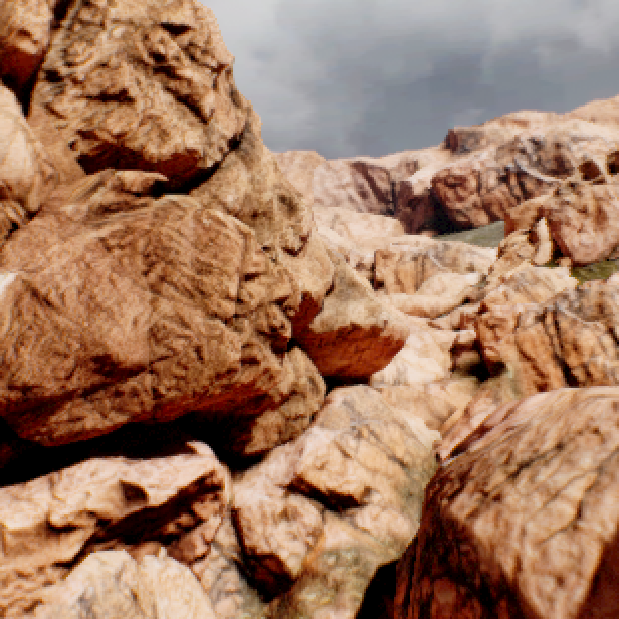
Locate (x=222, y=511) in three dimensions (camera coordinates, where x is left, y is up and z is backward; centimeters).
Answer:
(370, -879, -3024)

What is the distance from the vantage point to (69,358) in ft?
76.8

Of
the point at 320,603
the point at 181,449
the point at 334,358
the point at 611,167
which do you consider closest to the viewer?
the point at 320,603

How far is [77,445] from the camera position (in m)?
27.2

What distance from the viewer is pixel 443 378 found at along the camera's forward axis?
140 feet

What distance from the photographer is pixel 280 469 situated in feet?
107

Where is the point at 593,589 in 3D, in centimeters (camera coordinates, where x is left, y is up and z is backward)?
(-396, -383, -897)

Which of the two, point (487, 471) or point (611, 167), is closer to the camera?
point (487, 471)

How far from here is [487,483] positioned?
1220 centimetres

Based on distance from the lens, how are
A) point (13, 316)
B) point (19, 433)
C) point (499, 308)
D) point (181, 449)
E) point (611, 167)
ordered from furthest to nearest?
point (611, 167) > point (499, 308) > point (181, 449) > point (19, 433) > point (13, 316)

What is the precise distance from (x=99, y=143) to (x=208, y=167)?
501 cm

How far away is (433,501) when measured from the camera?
43.8 ft

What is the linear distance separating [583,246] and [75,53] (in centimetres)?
3902

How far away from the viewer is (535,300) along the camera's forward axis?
46506 mm

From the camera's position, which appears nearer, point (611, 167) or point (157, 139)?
point (157, 139)

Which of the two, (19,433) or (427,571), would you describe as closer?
(427,571)

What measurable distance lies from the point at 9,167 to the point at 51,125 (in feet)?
14.6

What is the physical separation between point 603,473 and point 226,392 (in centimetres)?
2075

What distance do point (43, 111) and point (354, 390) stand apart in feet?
65.6

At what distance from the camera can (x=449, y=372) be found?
143 feet

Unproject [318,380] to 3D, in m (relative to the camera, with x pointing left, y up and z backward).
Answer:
(-0.63, -3.58, -34.40)

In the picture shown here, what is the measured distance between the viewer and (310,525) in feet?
98.2

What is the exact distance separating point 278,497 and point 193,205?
1383 centimetres
